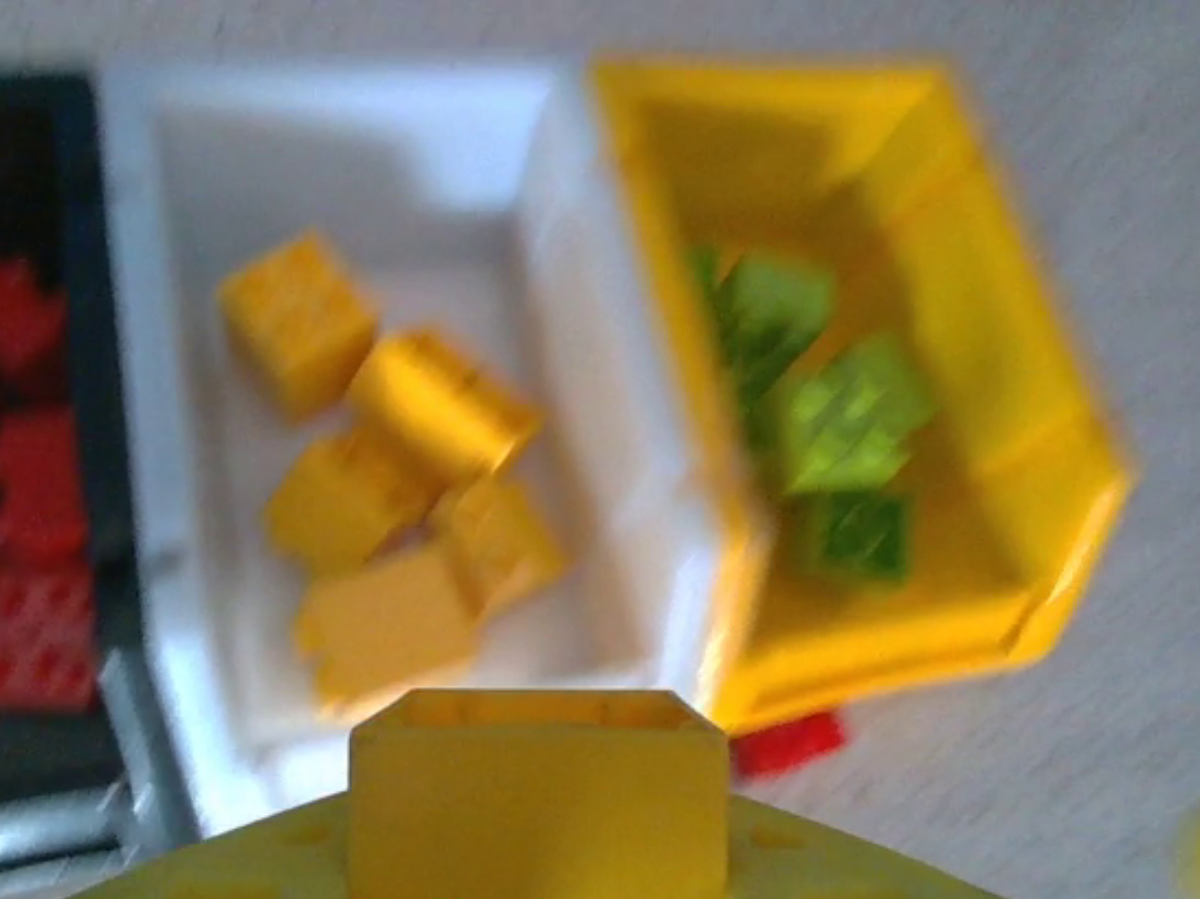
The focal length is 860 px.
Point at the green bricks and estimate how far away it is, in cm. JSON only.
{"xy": [823, 418], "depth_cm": 24.5}
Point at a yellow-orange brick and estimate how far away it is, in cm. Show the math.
Location: (398, 504)
Opposite edges: (277, 546), (409, 455)
Apparent span = √((409 - 277)² + (546 - 455)²) = 160 px
Physical span ≈ 4.4 cm
Distance = focal length × physical span / apparent span = 860 × 4.4 / 160 = 23.7 cm
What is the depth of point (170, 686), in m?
0.166
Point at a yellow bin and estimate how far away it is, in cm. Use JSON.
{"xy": [968, 286], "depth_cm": 26.0}
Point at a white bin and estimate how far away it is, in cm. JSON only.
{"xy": [398, 132], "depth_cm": 22.5}
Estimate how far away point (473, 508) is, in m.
0.232
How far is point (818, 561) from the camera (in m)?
0.259
